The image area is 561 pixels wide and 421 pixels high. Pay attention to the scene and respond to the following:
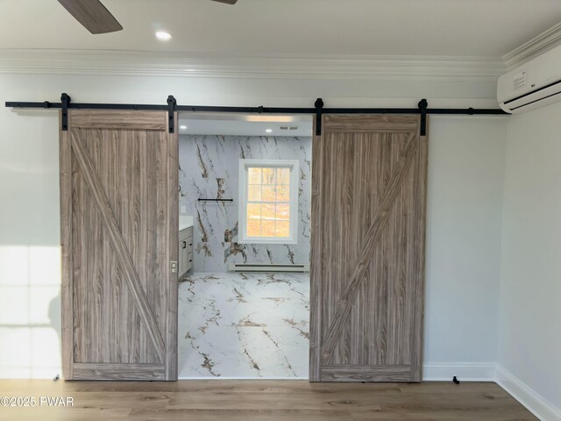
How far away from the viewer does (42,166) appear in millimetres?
2754

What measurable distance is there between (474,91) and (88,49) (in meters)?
3.08

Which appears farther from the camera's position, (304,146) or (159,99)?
(304,146)

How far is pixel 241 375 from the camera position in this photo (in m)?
2.90

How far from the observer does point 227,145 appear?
20.8ft

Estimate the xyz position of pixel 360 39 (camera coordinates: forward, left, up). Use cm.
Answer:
(245, -57, 121)

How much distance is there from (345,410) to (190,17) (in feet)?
9.34

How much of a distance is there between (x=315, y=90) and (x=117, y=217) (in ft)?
6.18

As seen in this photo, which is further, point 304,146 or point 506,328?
point 304,146

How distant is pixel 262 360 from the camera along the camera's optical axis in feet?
10.4

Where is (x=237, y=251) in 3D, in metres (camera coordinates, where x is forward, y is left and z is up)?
(6.45, 0.81, -0.76)

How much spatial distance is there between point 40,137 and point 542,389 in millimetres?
4190

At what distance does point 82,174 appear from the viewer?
273 centimetres

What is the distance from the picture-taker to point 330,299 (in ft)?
9.21

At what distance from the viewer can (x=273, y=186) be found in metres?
6.48

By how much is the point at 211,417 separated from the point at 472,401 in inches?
76.3

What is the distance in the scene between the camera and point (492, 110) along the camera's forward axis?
277 cm

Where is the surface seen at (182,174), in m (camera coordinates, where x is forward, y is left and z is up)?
(6.34, 1.80, 0.65)

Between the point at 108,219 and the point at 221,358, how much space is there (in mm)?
1607

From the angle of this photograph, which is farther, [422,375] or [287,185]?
[287,185]

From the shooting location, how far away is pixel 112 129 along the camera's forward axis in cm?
273
